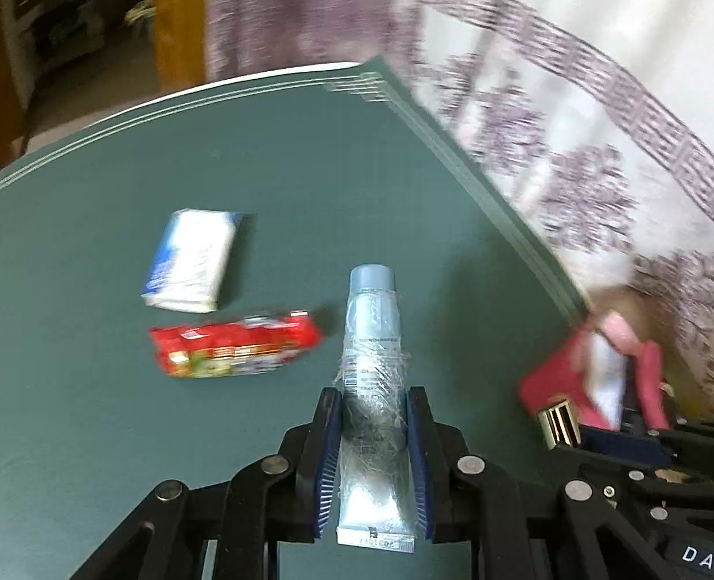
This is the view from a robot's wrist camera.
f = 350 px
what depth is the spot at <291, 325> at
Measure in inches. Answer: Roughly 9.4 in.
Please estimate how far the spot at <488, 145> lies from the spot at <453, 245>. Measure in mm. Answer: Roughly 148 mm.
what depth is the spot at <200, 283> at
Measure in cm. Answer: Roughly 24.6 cm.
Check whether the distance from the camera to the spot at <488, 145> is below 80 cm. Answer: Yep.
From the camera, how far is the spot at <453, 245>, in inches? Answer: Roughly 13.6 in.
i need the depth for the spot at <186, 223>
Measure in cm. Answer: Roughly 26.8 cm.
